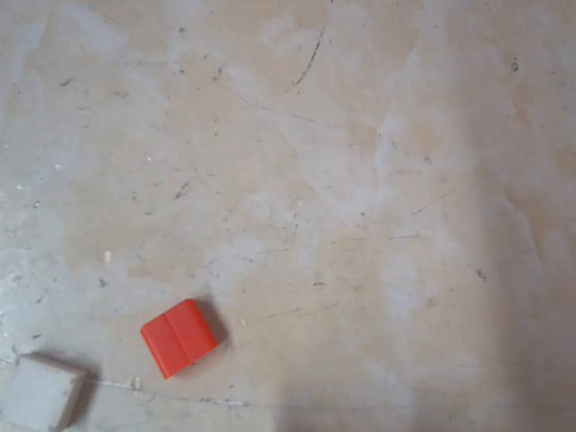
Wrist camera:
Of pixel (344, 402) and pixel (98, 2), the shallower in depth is pixel (344, 402).
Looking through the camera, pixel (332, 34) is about 151 mm away.
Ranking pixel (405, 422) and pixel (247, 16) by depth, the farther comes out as pixel (247, 16).
